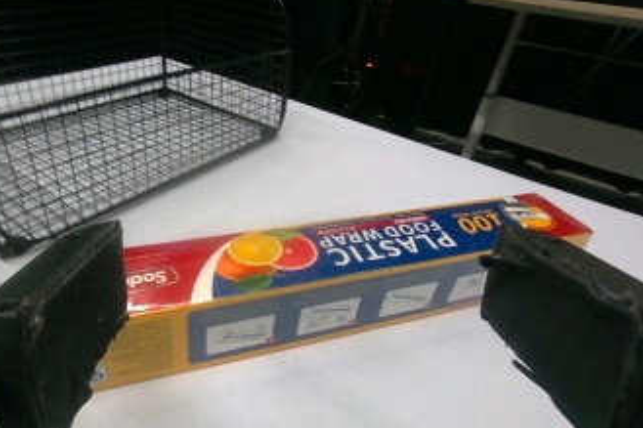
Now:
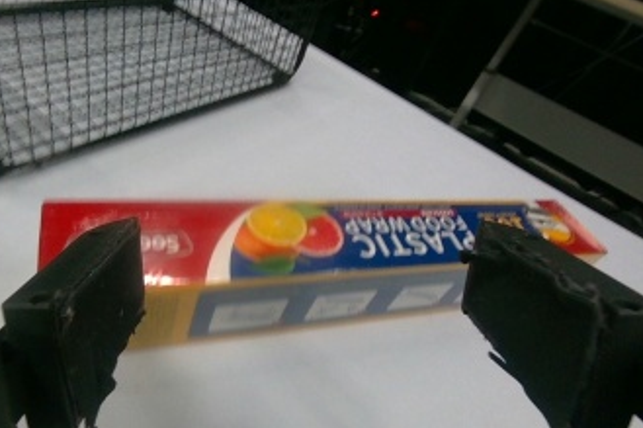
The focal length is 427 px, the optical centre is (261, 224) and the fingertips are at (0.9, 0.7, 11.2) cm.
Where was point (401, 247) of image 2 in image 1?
[375, 253]
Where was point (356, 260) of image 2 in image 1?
[331, 269]
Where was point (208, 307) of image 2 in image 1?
[200, 330]
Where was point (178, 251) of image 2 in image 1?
[166, 281]
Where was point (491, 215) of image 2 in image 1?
[466, 215]
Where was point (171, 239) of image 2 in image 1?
[159, 273]
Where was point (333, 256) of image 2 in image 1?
[308, 269]
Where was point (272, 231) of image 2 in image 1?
[250, 255]
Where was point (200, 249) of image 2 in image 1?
[185, 278]
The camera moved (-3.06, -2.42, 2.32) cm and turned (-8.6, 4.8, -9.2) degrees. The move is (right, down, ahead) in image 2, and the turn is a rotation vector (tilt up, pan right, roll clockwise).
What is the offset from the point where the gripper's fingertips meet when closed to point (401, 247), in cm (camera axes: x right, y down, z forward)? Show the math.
Match in image 1: (375, 253)
Lens distortion: small
Corrected for the turn = (375, 253) rotated by (8.6, -4.8, 9.2) degrees = (336, 204)
Parallax in x = 336 - 401 = -65 px
Pixels from centre = 336 - 261 = 75 px
Depth = (focal length · move right - pixels from centre · move ahead) / parallax = (427 · (-3.06) - 75 · 2.32) / (-65) = (-1306.62 - 174) / (-65) = -1480.62 / (-65) = 22.8 cm
Right of the camera = (x - centre x) · depth / focal length = (401 - 261) · 22.8 / 427 = 7.5 cm
Down from the camera = (y - centre y) · depth / focal length = (247 - 224) · 22.8 / 427 = 1.2 cm
From the fingertips = (right, down, depth) - fingertips = (7.5, 1.2, 22.8) - (0.9, 0.7, 11.2) = (6.6, 0.5, 11.6) cm
Between the fingers? no
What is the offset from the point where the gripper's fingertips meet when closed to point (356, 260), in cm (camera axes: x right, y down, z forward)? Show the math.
Match in image 1: (331, 269)
Lens distortion: small
Corrected for the turn = (331, 269) rotated by (8.6, -4.8, 9.2) degrees = (292, 212)
Parallax in x = 292 - 356 = -64 px
Pixels from centre = 292 - 261 = 31 px
Depth = (focal length · move right - pixels from centre · move ahead) / parallax = (427 · (-3.06) - 31 · 2.32) / (-64) = (-1306.62 - 71.92) / (-64) = -1378.54 / (-64) = 21.5 cm
Right of the camera = (x - centre x) · depth / focal length = (356 - 261) · 21.5 / 427 = 4.8 cm
Down from the camera = (y - centre y) · depth / focal length = (260 - 224) · 21.5 / 427 = 1.8 cm
From the fingertips = (right, down, depth) - fingertips = (4.8, 1.8, 21.5) - (0.9, 0.7, 11.2) = (3.9, 1.1, 10.3) cm
Between the fingers? no
